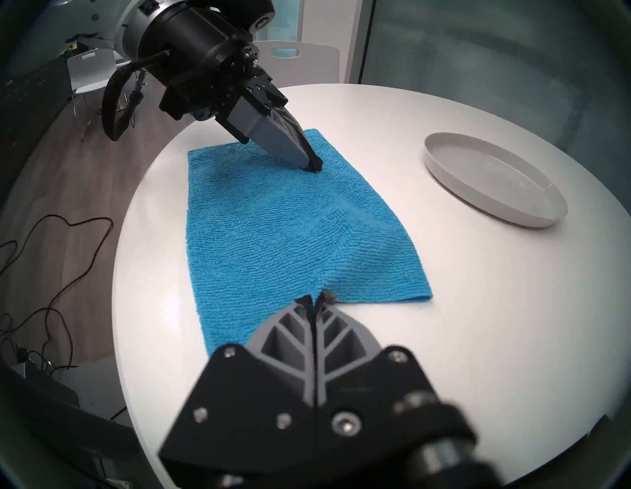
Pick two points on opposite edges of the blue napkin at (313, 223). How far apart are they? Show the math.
Actual span ≈ 14.8 cm
Edges: (187, 256), (386, 205)
Span in pixels = √((386 - 187)² + (256 - 205)²) = 205 px
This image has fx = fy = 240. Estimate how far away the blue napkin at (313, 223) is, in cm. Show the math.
Depth = focal length × actual span / span in pixels = 240 × 14.8 / 205 = 17.3 cm
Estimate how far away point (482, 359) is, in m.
0.116
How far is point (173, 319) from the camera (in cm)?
11.8
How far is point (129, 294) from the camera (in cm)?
12.4
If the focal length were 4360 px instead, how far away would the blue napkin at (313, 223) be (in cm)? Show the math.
Depth = focal length × actual span / span in pixels = 4360 × 14.8 / 205 = 314.8 cm
